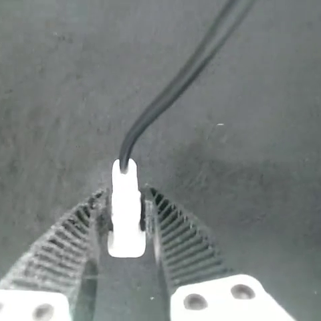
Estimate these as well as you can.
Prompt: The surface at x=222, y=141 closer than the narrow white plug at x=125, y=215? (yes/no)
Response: No

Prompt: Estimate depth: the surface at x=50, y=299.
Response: 7.4 cm

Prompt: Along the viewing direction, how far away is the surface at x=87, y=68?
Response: 16.5 cm

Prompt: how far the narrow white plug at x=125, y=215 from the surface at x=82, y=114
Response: 6.9 cm

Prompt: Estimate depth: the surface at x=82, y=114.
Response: 16.5 cm

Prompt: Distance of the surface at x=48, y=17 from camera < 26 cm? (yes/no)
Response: Yes

